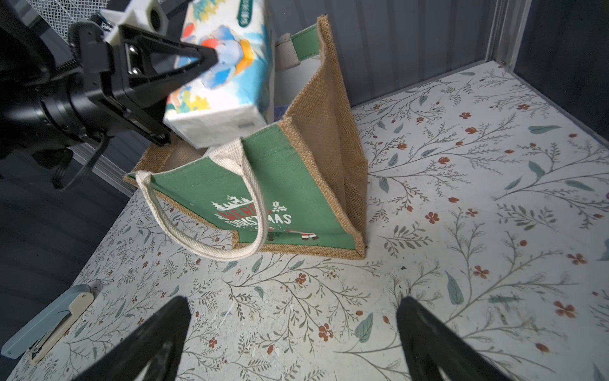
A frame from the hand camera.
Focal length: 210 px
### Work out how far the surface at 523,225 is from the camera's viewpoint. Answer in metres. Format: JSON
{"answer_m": 0.254}

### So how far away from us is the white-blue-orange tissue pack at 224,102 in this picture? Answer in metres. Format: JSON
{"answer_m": 0.183}

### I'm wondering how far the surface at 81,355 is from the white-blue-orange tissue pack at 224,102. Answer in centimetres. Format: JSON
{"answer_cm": 56.9}

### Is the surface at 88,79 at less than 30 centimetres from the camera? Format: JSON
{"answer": true}

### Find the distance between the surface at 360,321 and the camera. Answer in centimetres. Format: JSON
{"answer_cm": 26.4}

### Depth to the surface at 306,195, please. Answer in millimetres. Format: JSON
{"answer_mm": 224}

